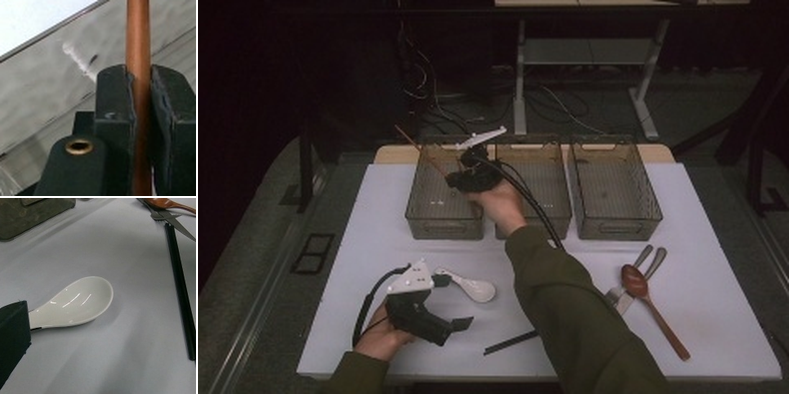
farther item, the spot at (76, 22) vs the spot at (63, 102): the spot at (63, 102)
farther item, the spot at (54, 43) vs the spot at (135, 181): the spot at (54, 43)
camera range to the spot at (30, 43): 7.2 inches
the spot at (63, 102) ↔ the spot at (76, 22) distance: 2.5 inches
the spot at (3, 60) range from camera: 7.1 inches
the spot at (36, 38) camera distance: 7.3 inches
